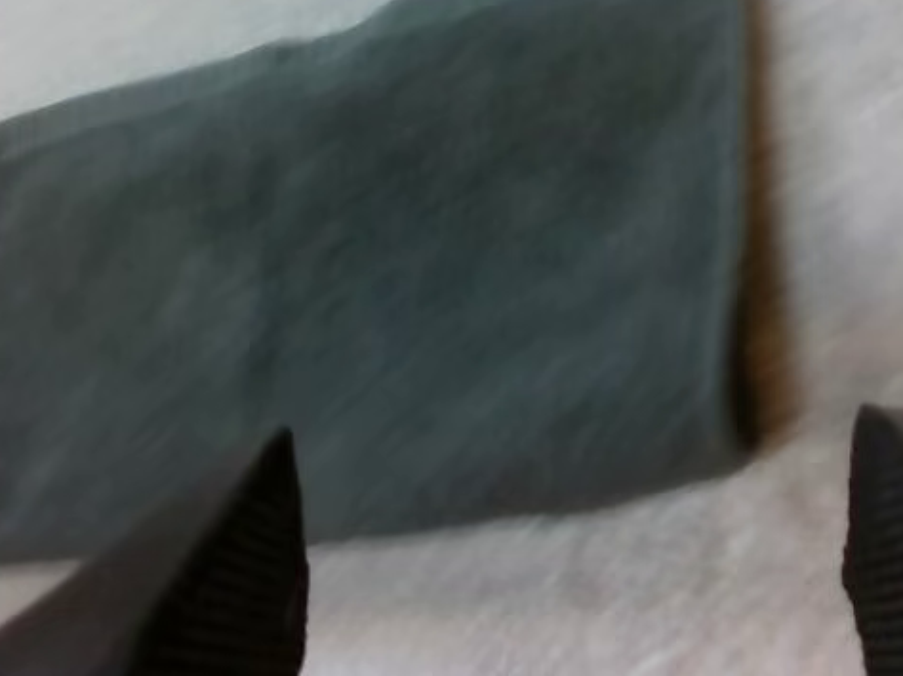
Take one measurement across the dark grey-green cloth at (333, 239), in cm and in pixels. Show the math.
True size ≈ 15.6 cm
Edge pixels: (307, 42), (372, 535)
Size in the image = √((372 - 307)² + (535 - 42)²) = 497 px
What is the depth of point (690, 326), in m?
0.281
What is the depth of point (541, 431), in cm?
29.5
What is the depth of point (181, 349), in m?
0.364
